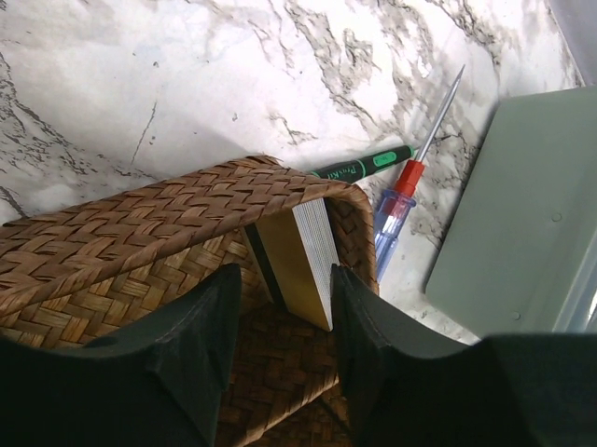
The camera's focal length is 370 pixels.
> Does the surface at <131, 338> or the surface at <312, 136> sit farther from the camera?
The surface at <312, 136>
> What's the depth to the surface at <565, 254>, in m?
0.225 meters
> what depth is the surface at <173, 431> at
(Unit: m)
0.076 meters
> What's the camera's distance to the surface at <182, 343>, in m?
0.080 meters
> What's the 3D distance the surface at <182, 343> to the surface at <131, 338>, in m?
0.011 meters
